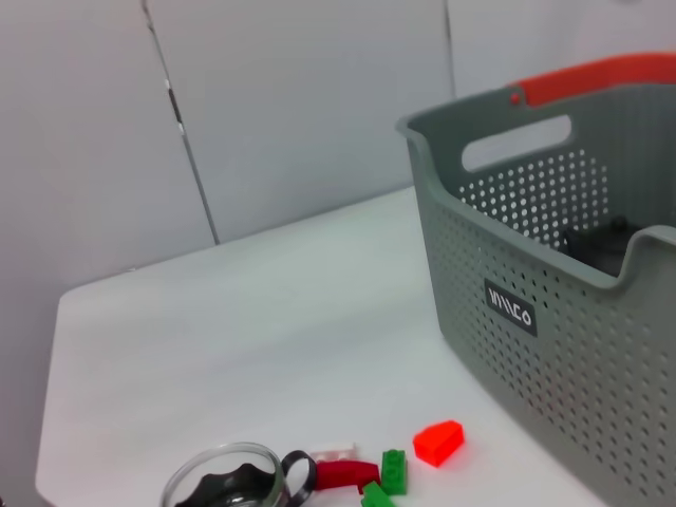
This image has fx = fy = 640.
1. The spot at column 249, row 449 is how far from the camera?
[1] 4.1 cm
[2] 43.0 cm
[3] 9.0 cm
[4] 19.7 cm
2
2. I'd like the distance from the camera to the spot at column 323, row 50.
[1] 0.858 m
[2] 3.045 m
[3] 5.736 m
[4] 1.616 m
1
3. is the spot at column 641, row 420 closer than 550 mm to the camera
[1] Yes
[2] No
1
